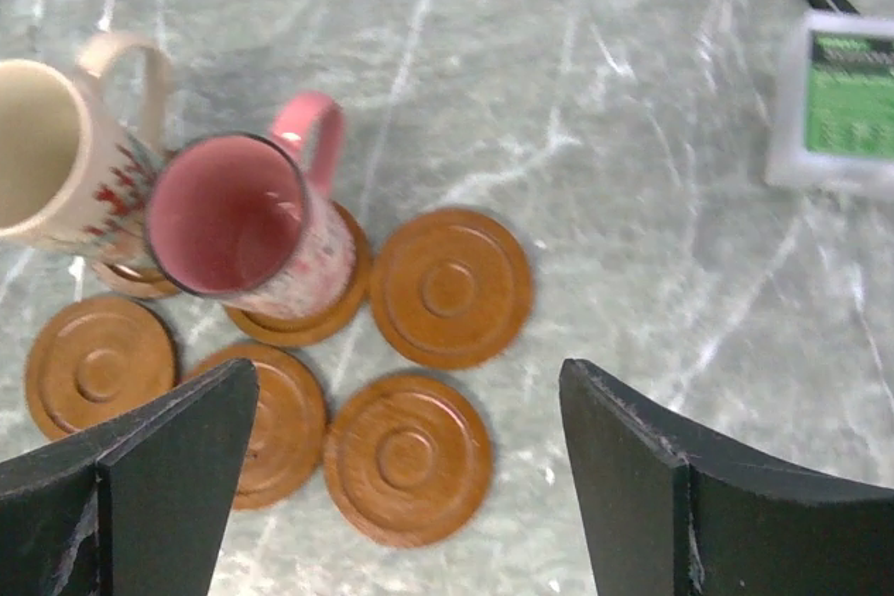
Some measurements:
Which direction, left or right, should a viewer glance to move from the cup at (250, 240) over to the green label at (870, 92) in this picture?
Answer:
right
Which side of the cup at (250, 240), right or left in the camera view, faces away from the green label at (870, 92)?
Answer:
left
